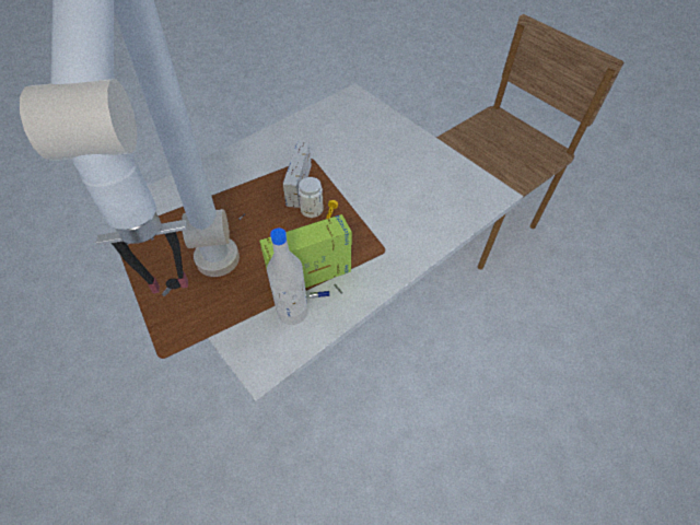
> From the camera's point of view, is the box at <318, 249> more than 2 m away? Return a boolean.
False
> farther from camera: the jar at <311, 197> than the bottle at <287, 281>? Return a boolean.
True
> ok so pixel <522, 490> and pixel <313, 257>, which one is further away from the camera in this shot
Looks like pixel <522, 490>.
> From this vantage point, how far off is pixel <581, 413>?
Maybe 1.68 m.
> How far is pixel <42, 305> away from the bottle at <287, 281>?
Roughly 1.53 m in a straight line.
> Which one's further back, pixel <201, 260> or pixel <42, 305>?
Pixel <42, 305> is further away.
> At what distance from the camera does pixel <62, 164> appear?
About 2.45 m.
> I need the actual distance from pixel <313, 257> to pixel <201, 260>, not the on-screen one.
Approximately 0.31 m.
